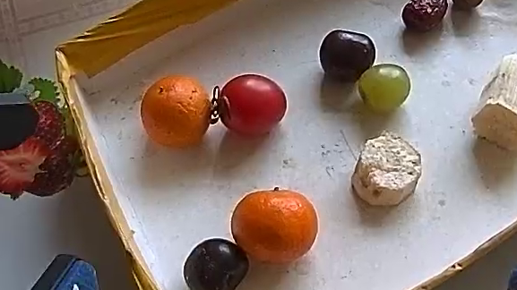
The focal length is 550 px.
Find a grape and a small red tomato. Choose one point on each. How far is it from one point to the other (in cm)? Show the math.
Grape: pixel (382, 83), depth ≈ 26.8 cm
Small red tomato: pixel (247, 103), depth ≈ 25.8 cm
Difference across the image ≈ 6.5 cm
Depth difference = 26.8 - 25.8 = 1.0 cm
Total distance = √(difference across the image² + depth difference²) = √(6.5² + 1.0²) = 6.6 cm
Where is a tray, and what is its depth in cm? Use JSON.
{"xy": [257, 11], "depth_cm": 31.5}
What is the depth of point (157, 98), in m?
0.255
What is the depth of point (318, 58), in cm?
30.2
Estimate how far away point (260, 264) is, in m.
0.238
